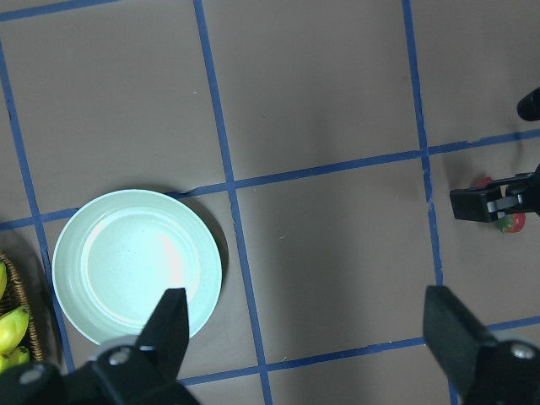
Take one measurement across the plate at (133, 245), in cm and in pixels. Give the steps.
True span ≈ 18.6 cm
Edge pixels: (52, 271), (218, 258)
Span in pixels = sqrt((218 - 52)^2 + (271 - 258)^2) = 167 px
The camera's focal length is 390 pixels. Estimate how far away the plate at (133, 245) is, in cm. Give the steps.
Depth = focal length * true span / span in pixels = 390 * 18.6 / 167 = 43.4 cm
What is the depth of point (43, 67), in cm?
44.5
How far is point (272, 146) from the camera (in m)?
0.460
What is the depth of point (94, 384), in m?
0.093
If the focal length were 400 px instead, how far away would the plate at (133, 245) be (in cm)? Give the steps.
Depth = focal length * true span / span in pixels = 400 * 18.6 / 167 = 44.6 cm
